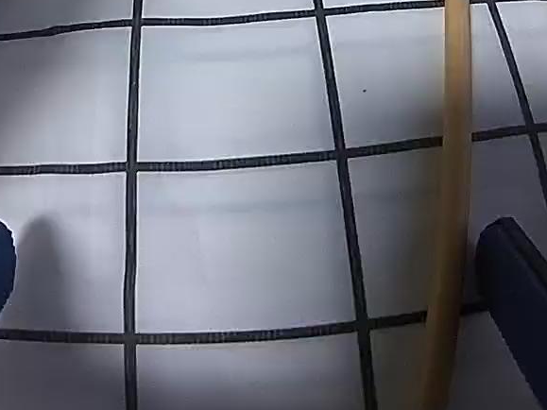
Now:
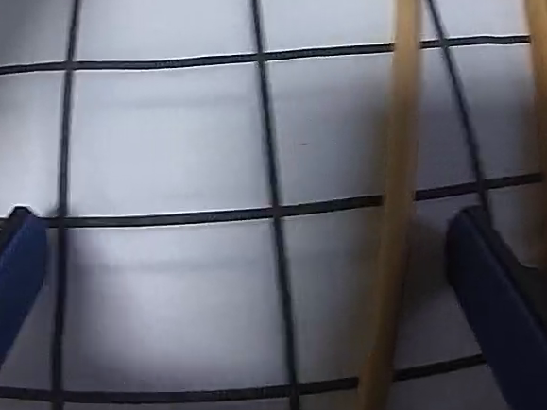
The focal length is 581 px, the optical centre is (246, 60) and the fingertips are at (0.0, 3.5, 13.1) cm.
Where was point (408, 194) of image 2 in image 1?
[466, 136]
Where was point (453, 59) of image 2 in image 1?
[499, 14]
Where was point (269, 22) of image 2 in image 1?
out of view
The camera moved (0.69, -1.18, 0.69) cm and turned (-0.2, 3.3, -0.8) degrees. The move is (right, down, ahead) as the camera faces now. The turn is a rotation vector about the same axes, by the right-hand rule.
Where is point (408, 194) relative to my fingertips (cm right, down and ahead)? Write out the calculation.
Same point in image 1: (466, 136)
Lens distortion: large, but it mostly cancels out here
Without the rotation = (466, 136) rotated by (0.2, -3.3, 0.8) degrees = (427, 135)
Disparity in y = 135 - 194 = -59 px
Pixels from centre = 135 - 60 = 75 px
Depth = (focal length * move down - pixels from centre * move ahead) / disparity = (581 * (-1.18) - 75 * 0.69) / (-59) = (-685.58 - 51.75) / (-59) = -737.33 / (-59) = 12.5 cm
Right of the camera ≈ 3.7 cm
Down from the camera ≈ 3.0 cm
From the fingertips = (right, down, depth) - fingertips = (3.7, 3.0, 12.5) - (0.0, 3.5, 13.1) = (3.7, -0.5, -0.6) cm
Between the fingers? maybe
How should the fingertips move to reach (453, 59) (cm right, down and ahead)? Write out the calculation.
Same point in image 1: (499, 14)
Lens distortion: too large to triangulate
Depth ≈ 14.1 cm
Right of the camera ≈ 5.3 cm
Down from the camera ≈ 0.0 cm
From the fingertips = (right, down, depth) - fingertips = (5.3, 0.0, 14.1) - (0.0, 3.5, 13.1) = (5.3, -3.5, 1.0) cm
Between the fingers? no
